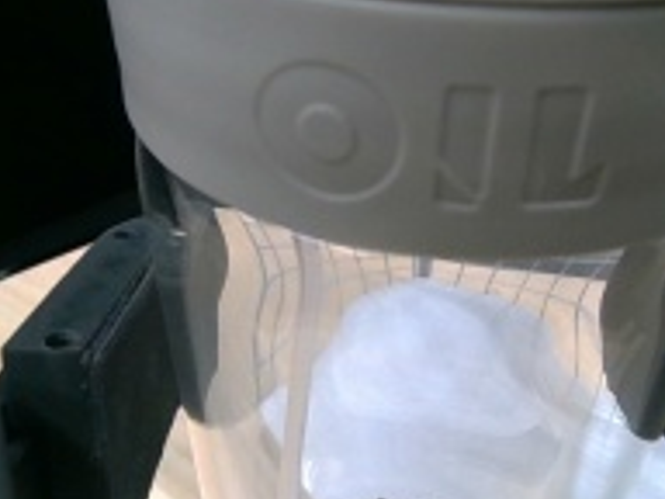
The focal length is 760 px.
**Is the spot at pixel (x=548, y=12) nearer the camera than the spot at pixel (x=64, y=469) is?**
Yes

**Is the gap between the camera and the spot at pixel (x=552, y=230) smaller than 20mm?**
No

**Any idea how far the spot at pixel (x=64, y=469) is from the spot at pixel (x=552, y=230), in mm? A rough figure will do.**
48

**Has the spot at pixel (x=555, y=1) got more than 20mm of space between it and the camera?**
Yes

